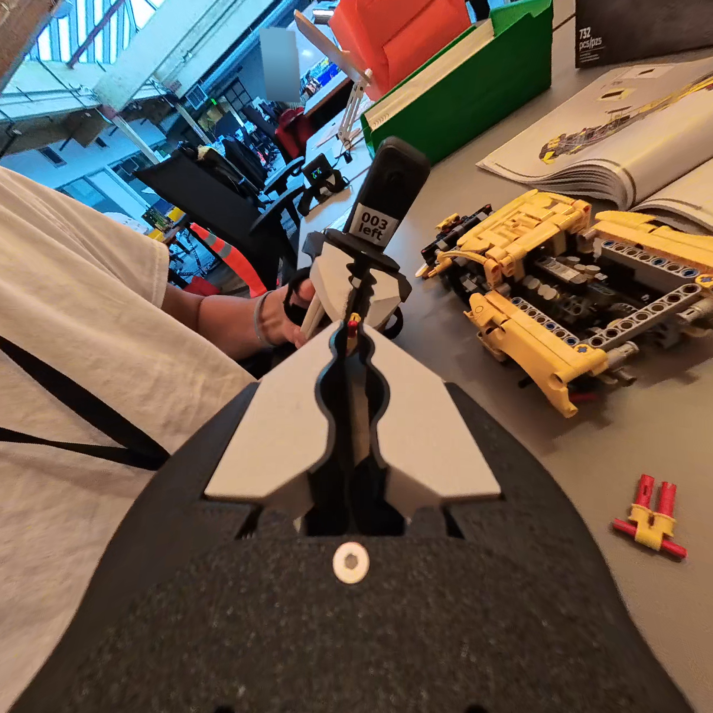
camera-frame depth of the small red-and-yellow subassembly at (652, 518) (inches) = 5.5
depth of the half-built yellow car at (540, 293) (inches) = 8.0
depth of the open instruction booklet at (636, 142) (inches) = 9.2
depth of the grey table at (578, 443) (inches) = 6.9
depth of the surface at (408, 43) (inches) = 32.1
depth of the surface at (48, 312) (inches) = 9.2
